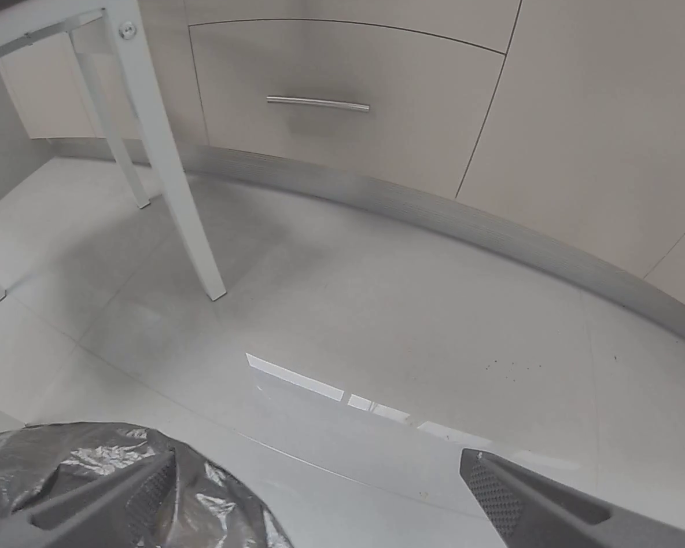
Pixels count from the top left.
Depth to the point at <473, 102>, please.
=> approx. 35.4 cm
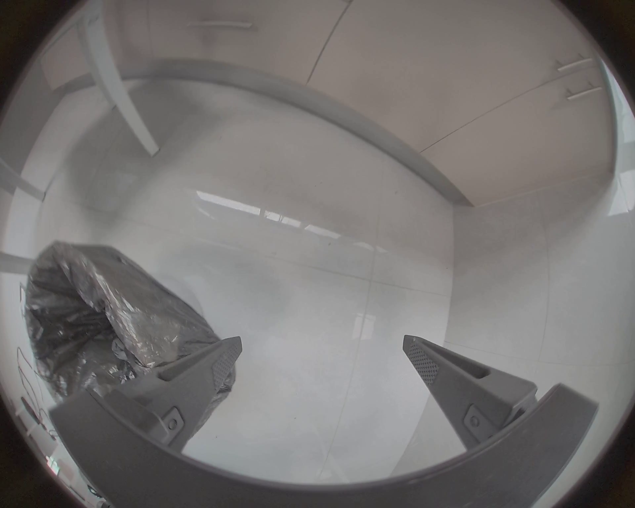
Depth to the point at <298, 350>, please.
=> approx. 36.3 cm
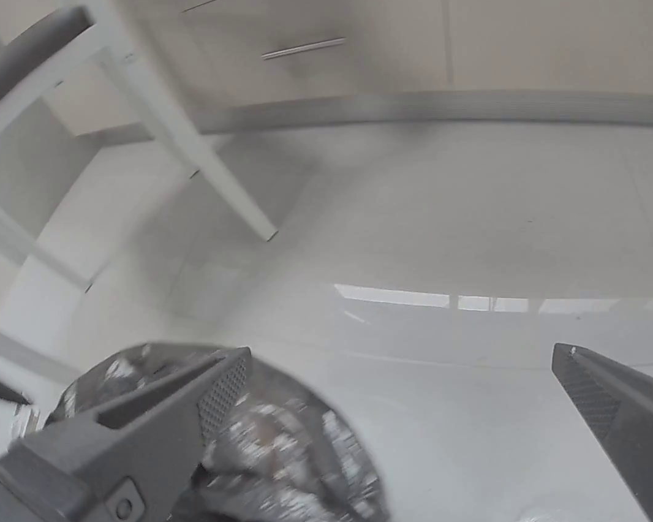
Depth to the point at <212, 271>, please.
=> approx. 57.4 cm
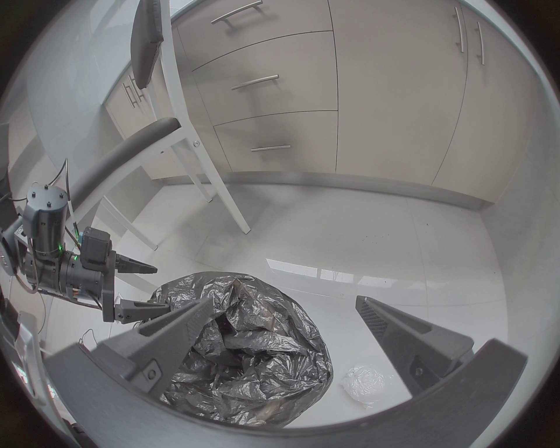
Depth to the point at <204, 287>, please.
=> approx. 18.6 cm
